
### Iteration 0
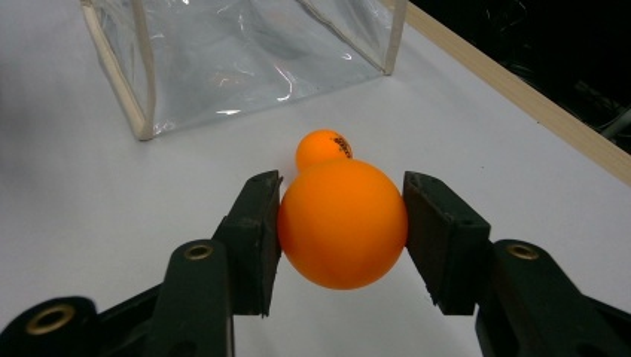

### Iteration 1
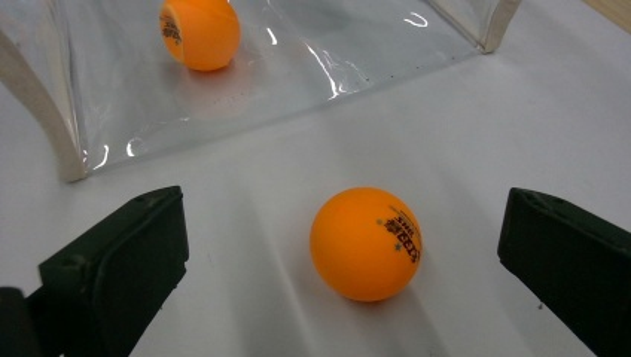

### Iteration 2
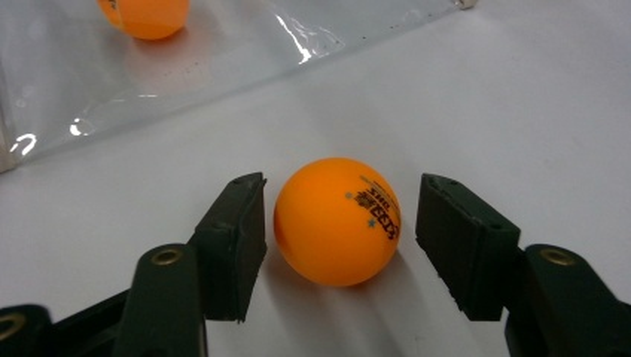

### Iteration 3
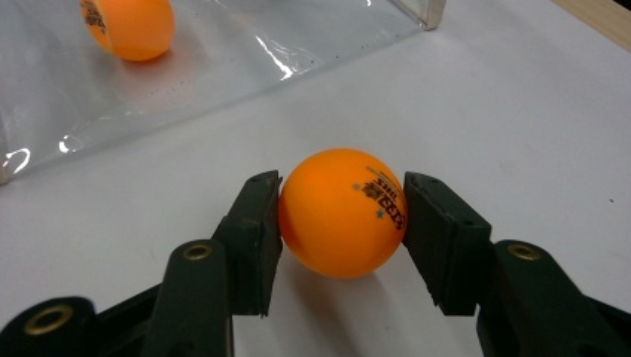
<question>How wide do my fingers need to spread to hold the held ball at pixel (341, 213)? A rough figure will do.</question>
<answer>roughly 3 cm</answer>
